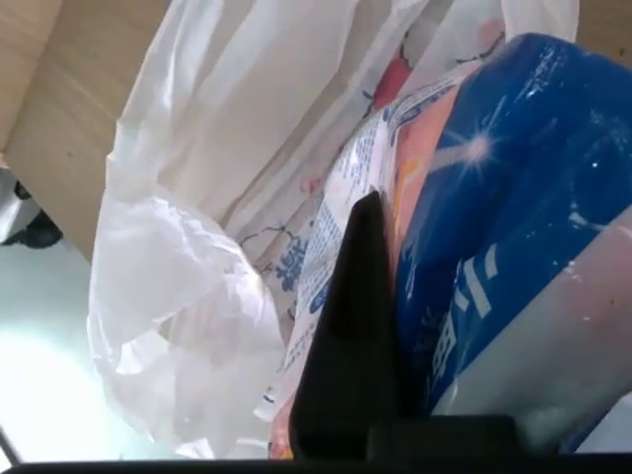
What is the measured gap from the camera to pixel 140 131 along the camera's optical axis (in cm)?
28.2

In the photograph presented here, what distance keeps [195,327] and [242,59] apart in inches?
6.40

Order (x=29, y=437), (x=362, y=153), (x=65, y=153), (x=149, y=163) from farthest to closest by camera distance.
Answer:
(x=29, y=437) > (x=65, y=153) > (x=149, y=163) > (x=362, y=153)

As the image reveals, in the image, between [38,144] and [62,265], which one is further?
[62,265]

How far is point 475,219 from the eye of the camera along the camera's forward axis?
7.2 centimetres

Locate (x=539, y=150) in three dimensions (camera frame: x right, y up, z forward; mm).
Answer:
(37, 14, 67)

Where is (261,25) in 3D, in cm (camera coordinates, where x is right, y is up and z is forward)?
(-3.2, 12.7, 26.1)

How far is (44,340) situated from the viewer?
1.660 m

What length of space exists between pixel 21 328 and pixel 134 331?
183.8 centimetres

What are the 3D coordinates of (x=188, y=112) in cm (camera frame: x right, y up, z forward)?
(-8.0, 7.9, 28.2)

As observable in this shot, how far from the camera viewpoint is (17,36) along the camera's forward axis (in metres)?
0.472

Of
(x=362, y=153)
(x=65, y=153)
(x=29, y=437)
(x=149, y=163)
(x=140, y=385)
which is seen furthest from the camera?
(x=29, y=437)

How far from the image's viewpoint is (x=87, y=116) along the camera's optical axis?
1.425ft

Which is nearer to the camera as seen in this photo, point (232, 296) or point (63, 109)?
point (232, 296)

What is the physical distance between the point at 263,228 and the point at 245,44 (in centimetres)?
11.9

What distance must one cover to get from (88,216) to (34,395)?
1587 mm

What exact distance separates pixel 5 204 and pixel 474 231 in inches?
66.63

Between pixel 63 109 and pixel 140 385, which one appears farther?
pixel 63 109

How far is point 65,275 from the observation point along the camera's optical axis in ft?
5.372

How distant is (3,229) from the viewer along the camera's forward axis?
4.829 ft

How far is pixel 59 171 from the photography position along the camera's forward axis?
0.448m

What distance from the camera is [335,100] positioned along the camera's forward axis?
11.31 inches

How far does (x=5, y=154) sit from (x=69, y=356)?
4.208ft
